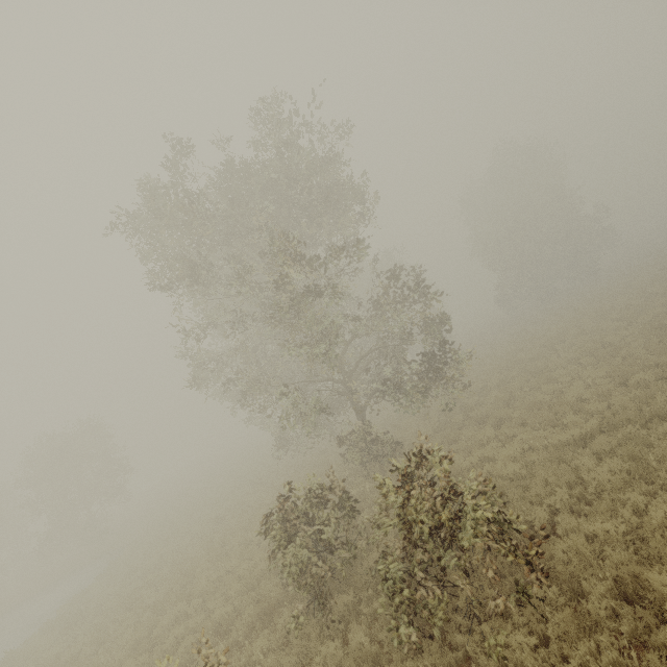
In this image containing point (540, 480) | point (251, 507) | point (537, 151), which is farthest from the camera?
point (537, 151)

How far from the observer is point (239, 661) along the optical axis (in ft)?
27.2

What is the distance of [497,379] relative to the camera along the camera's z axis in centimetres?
1834

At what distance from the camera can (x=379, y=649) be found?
6.43 meters

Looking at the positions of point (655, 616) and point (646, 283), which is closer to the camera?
point (655, 616)

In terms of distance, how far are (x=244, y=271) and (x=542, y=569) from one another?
491 inches

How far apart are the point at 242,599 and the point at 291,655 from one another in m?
3.90

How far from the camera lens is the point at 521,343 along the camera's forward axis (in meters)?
24.6

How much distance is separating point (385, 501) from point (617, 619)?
12.5ft

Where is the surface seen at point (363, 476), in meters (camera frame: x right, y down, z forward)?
(1.32, 6.39, 14.88)

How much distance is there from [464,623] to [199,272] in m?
13.6

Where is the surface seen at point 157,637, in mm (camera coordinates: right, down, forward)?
(-5529, 9565, 10500)

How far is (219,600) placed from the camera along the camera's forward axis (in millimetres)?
10711

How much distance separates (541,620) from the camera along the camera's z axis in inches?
217

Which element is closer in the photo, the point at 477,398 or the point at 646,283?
the point at 477,398

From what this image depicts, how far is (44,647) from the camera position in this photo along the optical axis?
13.8 metres

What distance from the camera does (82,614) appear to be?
15.6 metres

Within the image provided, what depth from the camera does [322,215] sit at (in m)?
15.7

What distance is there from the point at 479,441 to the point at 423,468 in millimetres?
7544

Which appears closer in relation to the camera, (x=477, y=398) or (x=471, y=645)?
(x=471, y=645)

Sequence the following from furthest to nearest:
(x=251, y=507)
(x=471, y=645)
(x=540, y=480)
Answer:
1. (x=251, y=507)
2. (x=540, y=480)
3. (x=471, y=645)

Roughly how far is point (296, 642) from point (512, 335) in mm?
28090
